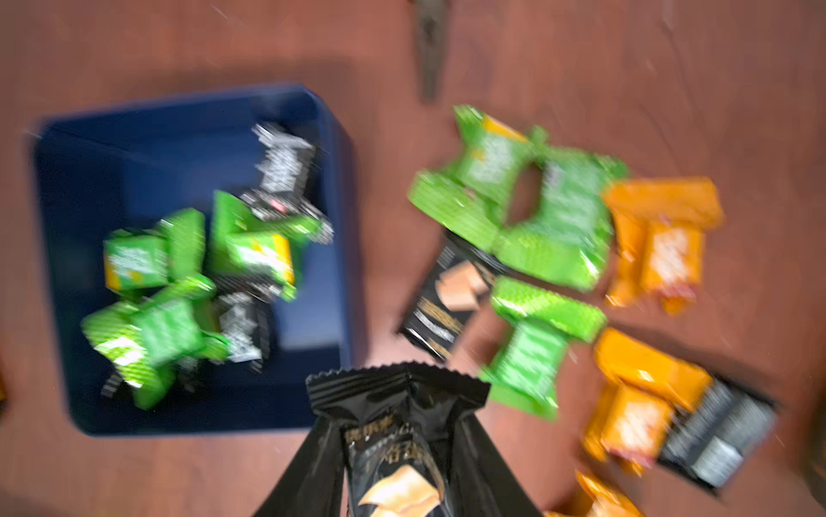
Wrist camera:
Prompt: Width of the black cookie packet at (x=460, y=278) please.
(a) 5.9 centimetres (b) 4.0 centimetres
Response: (b)

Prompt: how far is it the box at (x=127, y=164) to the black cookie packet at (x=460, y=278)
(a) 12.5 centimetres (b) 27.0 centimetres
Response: (b)

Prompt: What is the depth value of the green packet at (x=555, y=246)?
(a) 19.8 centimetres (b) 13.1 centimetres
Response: (a)

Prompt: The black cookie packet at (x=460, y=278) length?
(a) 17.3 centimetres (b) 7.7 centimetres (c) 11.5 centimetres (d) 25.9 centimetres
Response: (b)

